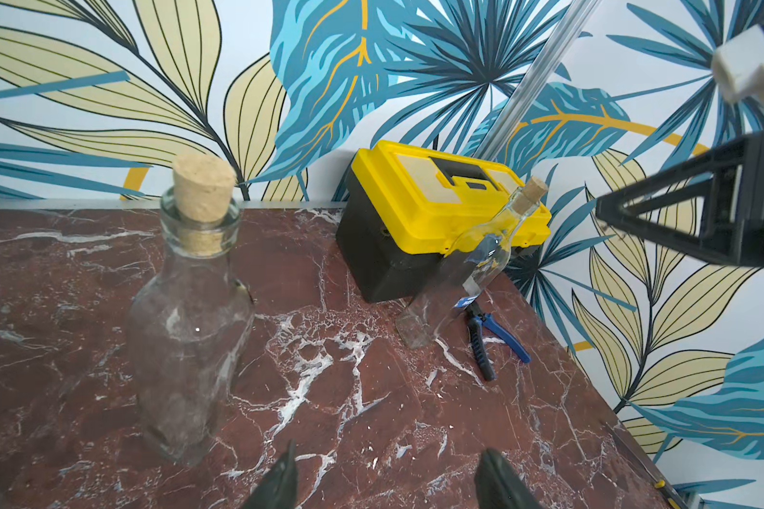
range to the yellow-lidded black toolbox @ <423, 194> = 417 millimeters.
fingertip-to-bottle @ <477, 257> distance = 319 millimeters.
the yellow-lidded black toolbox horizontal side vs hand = Right.
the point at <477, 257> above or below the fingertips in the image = Above.
